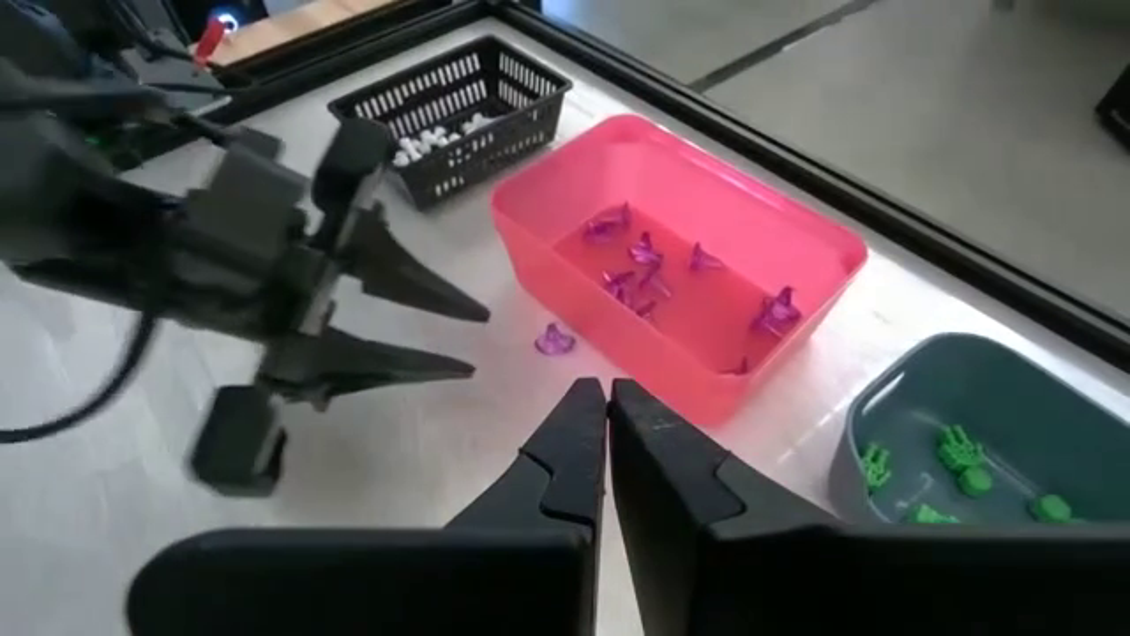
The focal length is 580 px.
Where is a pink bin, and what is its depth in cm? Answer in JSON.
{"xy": [751, 182], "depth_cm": 33.7}
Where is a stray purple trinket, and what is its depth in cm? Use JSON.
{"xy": [557, 341], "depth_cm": 35.0}
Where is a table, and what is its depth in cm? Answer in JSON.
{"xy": [391, 504], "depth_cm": 29.1}
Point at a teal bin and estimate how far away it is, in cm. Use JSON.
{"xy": [901, 375], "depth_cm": 27.1}
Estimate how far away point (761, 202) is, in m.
0.335
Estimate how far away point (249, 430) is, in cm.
22.4
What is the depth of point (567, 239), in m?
0.394
